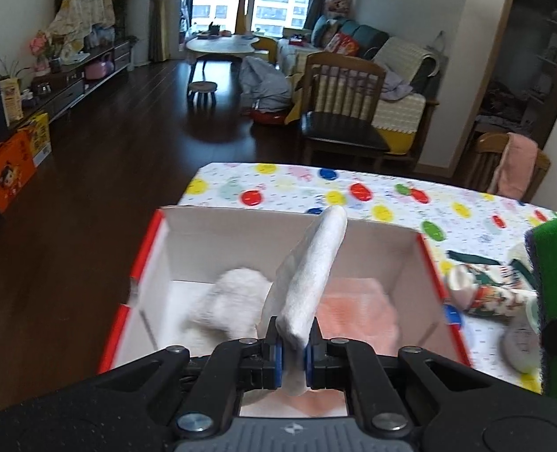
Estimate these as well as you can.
**I need to know: is point (147,83) over 680 cm from the camera?**
nope

**Which sits in front relative to the camera, point (146,67) or point (553,133)?**
point (553,133)

**Is it point (505,195) or point (370,403) that's farther from the camera?**
point (505,195)

**What depth does the camera see point (204,306) at? (Unit: centimeters) Leave out the unit.**
32.0

**the depth at point (24,211)? (Unit: centimeters) Leave out the unit.**
147.9

**Point (146,67) to point (553,133), how far? (Unit: centimeters) Leave out the unit.**
434.4

**How far do you reckon point (370,403) is from point (24,211)? (Unit: centimeters) Leave out the unit.**
204.4

**Length of the straight line joining point (204,306) and point (147,83)? (Unit: centimeters) Leave out the unit.**
361.4

